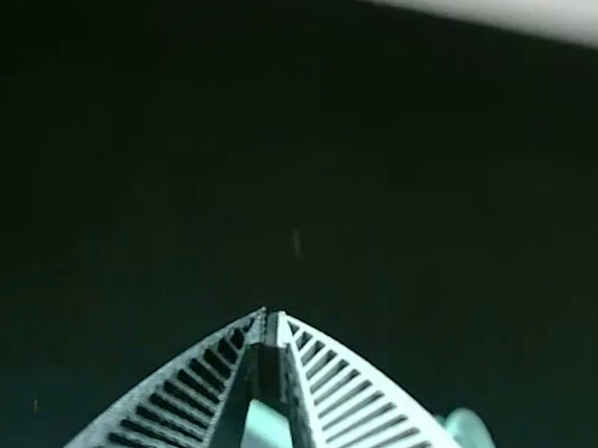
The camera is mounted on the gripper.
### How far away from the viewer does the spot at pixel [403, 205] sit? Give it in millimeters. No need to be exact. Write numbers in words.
three hundred thirty millimetres

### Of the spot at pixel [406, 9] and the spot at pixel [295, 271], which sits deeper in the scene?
the spot at pixel [406, 9]

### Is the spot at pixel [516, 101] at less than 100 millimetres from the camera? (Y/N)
N

